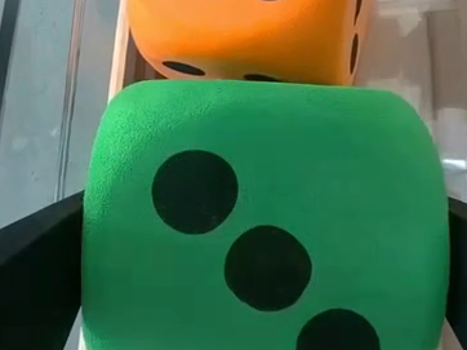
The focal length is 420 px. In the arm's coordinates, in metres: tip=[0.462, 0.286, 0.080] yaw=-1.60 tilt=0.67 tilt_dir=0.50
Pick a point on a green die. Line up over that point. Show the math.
Green die: pixel (265, 207)
Going straight down, the gripper lands at: (257, 202)
Gap right in the picture ≈ 0.008 m
Gap up in the picture ≈ -0.002 m
Picture right, in the arm's axes = (cos(yaw), sin(yaw)) = (cos(-1.60), sin(-1.60)) = (-0.029, -1.000)
Picture up, in the arm's axes = (-sin(yaw), cos(yaw)) = (1.000, -0.029)
Move = gap right × picture right + gap up × picture up = 0.008 × (-0.029, -1.000) + (-0.002) × (1.000, -0.029) = (-0.002, -0.008) m
Goal = tip + move = (0.462, 0.286) + (-0.002, -0.008) = (0.460, 0.278) m
Length of the move = √((-0.002)² + (-0.008)²) = 0.008 m
Lined up to begin with (within 0.02 m)? 0.008 < 0.02, so yes
